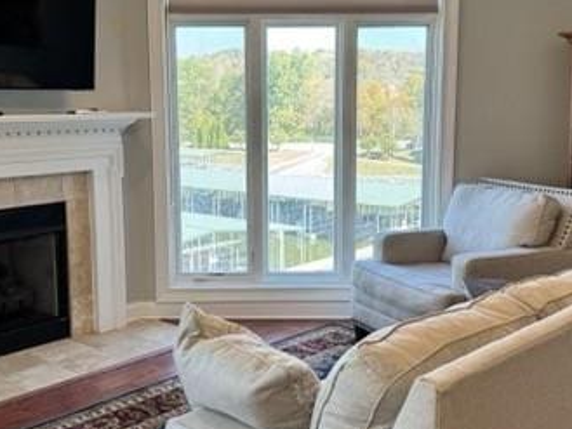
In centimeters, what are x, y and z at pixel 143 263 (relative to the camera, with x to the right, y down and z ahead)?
(-90, 31, 472)

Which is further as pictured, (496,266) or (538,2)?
(538,2)

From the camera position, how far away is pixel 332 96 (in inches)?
185

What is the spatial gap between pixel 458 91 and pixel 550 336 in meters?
3.20

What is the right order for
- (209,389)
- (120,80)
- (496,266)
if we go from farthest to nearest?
(120,80), (496,266), (209,389)

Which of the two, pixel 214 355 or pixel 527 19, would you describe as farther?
pixel 527 19

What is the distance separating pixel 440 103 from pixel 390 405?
340 centimetres

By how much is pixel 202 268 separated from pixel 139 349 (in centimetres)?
84

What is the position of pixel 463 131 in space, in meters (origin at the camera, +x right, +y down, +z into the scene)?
(1.10, -0.52, 4.69)

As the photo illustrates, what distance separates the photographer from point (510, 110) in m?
4.68

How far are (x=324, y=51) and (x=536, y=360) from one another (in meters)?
3.35

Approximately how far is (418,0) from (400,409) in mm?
3577

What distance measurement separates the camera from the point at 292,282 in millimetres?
4844

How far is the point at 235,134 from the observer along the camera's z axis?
15.4 ft

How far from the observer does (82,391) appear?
359cm

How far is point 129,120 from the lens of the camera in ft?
14.2

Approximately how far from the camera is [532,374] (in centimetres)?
160

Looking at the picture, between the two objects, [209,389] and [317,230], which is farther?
[317,230]

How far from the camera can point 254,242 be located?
481cm

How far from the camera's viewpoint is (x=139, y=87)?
179 inches

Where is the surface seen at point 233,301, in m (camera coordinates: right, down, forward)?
(-0.34, 0.56, 4.81)

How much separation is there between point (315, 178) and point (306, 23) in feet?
3.16

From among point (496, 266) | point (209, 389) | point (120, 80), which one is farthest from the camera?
point (120, 80)
